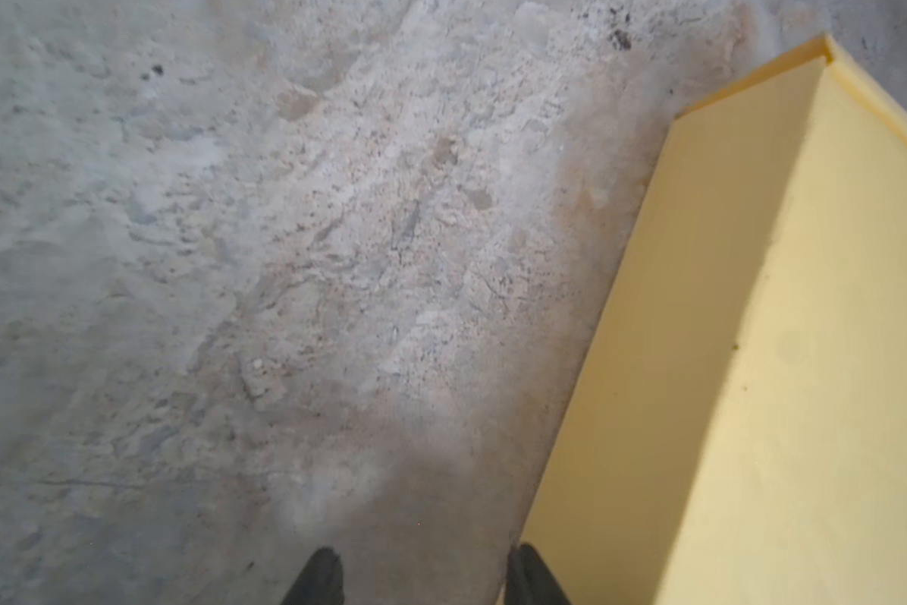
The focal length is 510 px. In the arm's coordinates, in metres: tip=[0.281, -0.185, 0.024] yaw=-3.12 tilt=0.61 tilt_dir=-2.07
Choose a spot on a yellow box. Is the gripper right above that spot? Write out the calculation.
Yellow box: pixel (824, 389)
Where the gripper would land: (387, 530)
Offset right in the image ≈ 0.080 m
Offset up in the image ≈ 0.030 m
Image right, in the arm's axes = (cos(yaw), sin(yaw)) = (cos(-3.12), sin(-3.12)) = (-1.000, -0.022)
Image up, in the arm's axes = (-sin(yaw), cos(yaw)) = (0.022, -1.000)
Move = offset right × image right + offset up × image up = 0.080 × (-1.000, -0.022) + 0.030 × (0.022, -1.000) = (-0.079, -0.032) m
Goal = tip + move = (0.281, -0.185) + (-0.079, -0.032) = (0.202, -0.217) m
Distance to move = √((-0.079)² + (-0.032)²) = 0.085 m
Lined up (within 0.02 m)? 0.085 ≥ 0.02, so no
